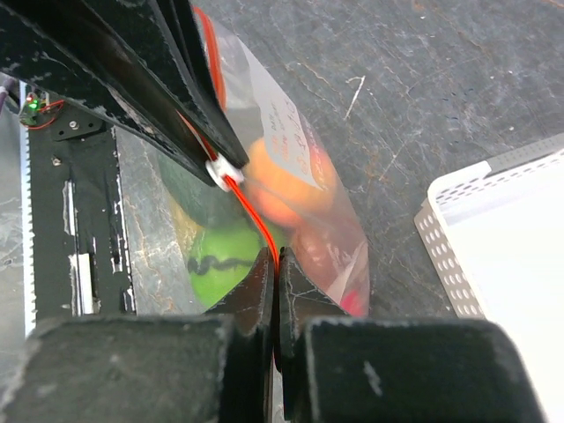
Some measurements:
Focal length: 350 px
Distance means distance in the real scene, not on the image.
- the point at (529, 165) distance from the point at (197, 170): 0.337 m.
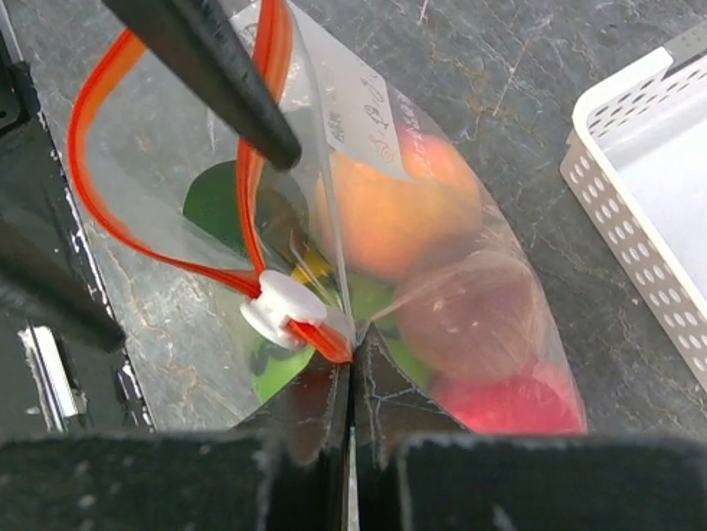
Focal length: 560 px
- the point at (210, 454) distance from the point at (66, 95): 0.481 m.
